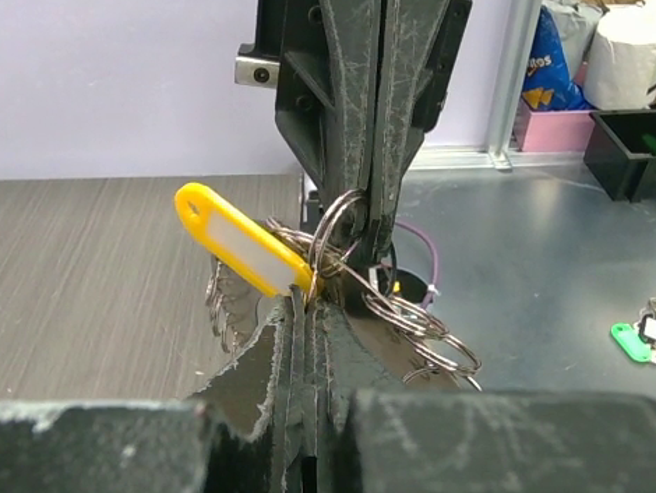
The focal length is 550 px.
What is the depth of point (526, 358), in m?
0.561
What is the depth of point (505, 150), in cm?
83.1
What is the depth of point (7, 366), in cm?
57.2
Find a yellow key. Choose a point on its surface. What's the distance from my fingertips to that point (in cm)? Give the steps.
Where the fingertips would meet: at (305, 312), depth: about 14.9 cm
Yellow key: at (215, 224), depth: about 14.9 cm
Ahead = object depth - fingertip depth = 14.9 - 14.9 = 0.0 cm
Right of the fingertips: about -2.4 cm
Down from the fingertips: about -2.4 cm
Distance = sqrt(ahead^2 + right^2 + down^2) = sqrt(0.0^2 + (-2.4)^2 + (-2.4)^2) = 3.4 cm
